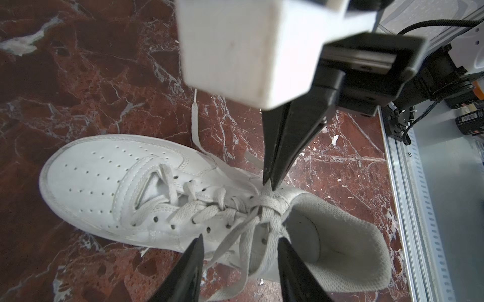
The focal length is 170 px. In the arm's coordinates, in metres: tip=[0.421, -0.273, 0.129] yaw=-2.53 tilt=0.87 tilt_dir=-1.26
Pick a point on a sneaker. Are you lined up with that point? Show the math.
Sneaker: at (142, 191)
Where the gripper would land if lowered vertically: (229, 243)
Error right in the picture ≈ -0.061 m
Error up in the picture ≈ 0.033 m
Picture right, in the arm's axes = (cos(yaw), sin(yaw)) = (cos(-2.53), sin(-2.53)) = (-0.819, -0.574)
Picture up, in the arm's axes = (-sin(yaw), cos(yaw)) = (0.574, -0.819)
Move = error right × picture right + error up × picture up = -0.061 × (-0.819, -0.574) + 0.033 × (0.574, -0.819) = (0.069, 0.008) m
Goal = tip + move = (0.421, -0.273) + (0.069, 0.008) = (0.490, -0.265) m
Distance to move = √(0.069² + 0.008²) = 0.069 m
Lined up (within 0.02 m)? 0.069 ≥ 0.02, so no
